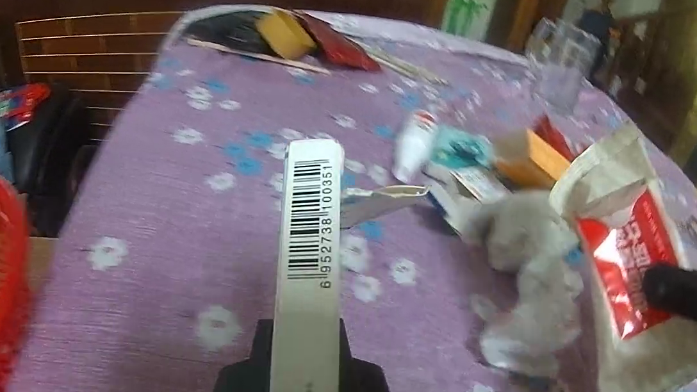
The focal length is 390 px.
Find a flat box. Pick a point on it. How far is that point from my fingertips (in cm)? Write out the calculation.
Where the fingertips would meet: pixel (300, 331), depth ≈ 13.1 cm
Flat box: pixel (307, 314), depth ≈ 8.7 cm
Ahead = object depth - fingertip depth = 8.7 - 13.1 = -4.4 cm
Right of the fingertips ≈ 0.2 cm
Down from the fingertips ≈ -1.6 cm
Straight-line distance = sqrt(ahead^2 + right^2 + down^2) = sqrt((-4.4)^2 + 0.2^2 + (-1.6)^2) = 4.7 cm
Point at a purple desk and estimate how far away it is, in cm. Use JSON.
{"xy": [176, 301], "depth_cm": 20.2}
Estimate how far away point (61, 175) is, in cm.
81.8
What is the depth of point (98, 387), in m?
0.156
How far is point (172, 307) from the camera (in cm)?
19.8
